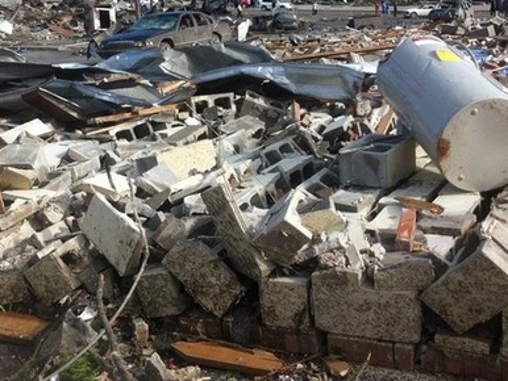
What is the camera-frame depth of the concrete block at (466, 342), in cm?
355.7
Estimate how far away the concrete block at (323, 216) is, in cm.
427.3
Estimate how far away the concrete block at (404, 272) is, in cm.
360.9
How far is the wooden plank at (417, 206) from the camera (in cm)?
463.7
